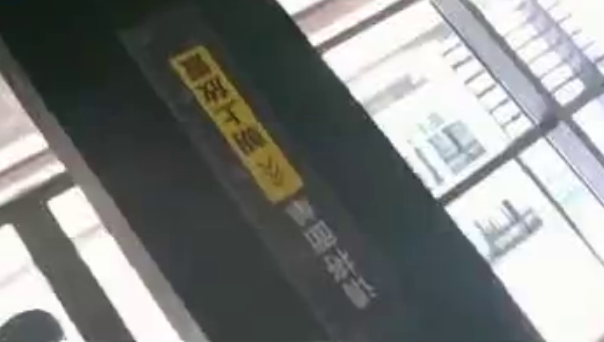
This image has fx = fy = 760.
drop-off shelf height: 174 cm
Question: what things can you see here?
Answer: a dark panel, a label strip with characters, bars and bright panes

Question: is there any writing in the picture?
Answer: yes, there are printed characters on a strip.

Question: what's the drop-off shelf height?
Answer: 174 cm

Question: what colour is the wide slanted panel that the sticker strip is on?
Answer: very dark, nearly black

Question: From the camera, how far is the spot at (x=264, y=143)? Measure in m.
Answer: 0.383

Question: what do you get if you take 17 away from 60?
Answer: 60 minus 17 is 43.

